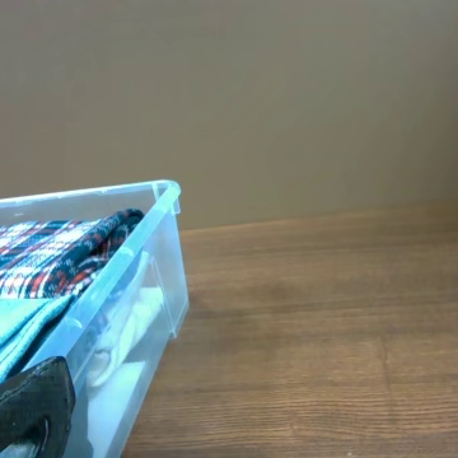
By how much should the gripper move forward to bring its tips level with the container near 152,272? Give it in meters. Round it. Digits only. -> 0.23
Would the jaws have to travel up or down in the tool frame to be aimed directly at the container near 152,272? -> down
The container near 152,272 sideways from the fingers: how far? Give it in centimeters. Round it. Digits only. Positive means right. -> -11
